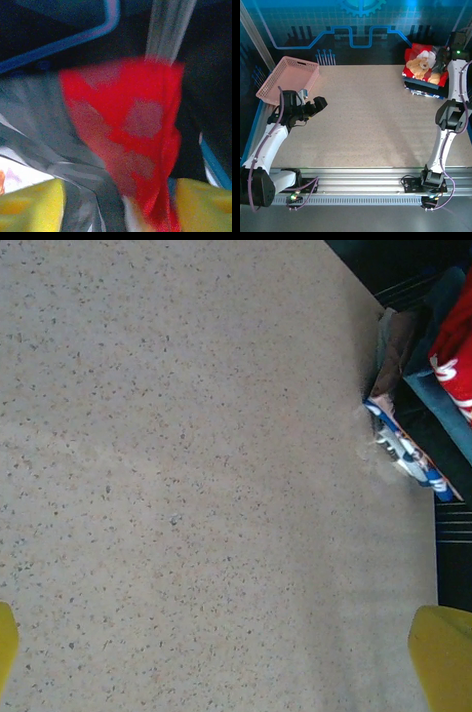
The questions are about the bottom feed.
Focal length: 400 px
**Question:** Which has the lower depth value, point 99,566 or the dark teal shirt at 447,427?
**Answer:** Point 99,566 is closest.

**Question:** How far does point 178,589 sit from the dark teal shirt at 447,427 (centimeters)?
**Answer:** Approximately 44.1 centimetres.

**Question:** Point 330,416 to point 99,566, how far (centimeters)?
**Answer:** About 36.5 centimetres apart.

